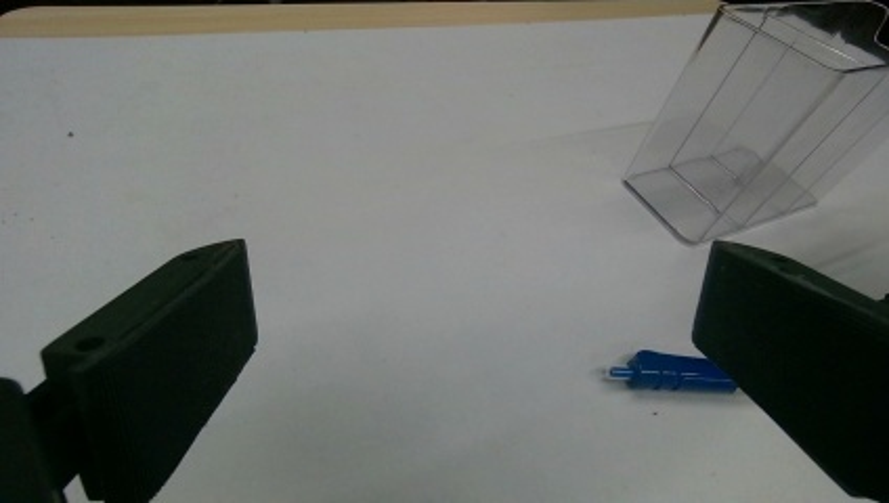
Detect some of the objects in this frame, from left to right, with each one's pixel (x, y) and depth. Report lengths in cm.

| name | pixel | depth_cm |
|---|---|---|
| blue pen | [648, 369] | 18.3 |
| clear plastic container | [774, 103] | 19.3 |

